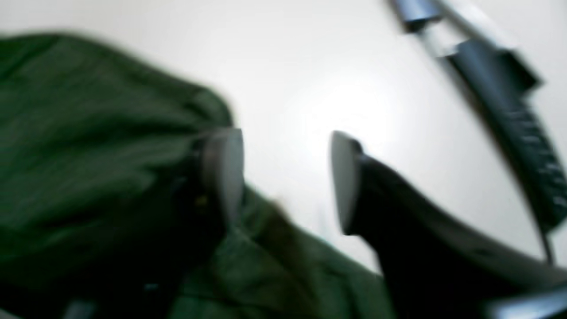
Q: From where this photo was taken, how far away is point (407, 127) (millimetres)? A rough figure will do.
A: 173
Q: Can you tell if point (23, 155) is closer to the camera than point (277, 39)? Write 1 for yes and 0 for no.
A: 1
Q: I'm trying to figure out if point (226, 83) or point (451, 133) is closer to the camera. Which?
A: point (226, 83)
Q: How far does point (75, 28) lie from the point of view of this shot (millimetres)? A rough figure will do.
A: 147
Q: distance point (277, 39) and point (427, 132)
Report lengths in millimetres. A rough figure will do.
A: 128
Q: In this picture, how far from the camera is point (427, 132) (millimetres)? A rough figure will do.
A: 175
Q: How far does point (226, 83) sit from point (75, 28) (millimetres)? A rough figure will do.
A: 97
